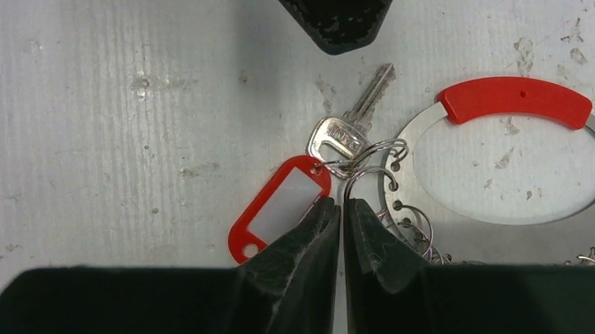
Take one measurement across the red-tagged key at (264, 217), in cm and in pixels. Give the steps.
Physical span ≈ 4.7 cm
Opposite edges: (230, 250), (320, 165)
Apparent span = √((320 − 230)² + (250 − 165)²) = 124 px
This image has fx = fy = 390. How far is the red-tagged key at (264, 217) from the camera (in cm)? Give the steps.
Distance from the camera = focal length × physical span ÷ apparent span = 390 × 4.7 ÷ 124 = 14.8 cm
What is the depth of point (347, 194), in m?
0.16
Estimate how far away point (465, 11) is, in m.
0.18
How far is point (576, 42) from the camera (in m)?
0.19
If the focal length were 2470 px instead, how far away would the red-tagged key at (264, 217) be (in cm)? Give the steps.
Distance from the camera = focal length × physical span ÷ apparent span = 2470 × 4.7 ÷ 124 = 93.6 cm
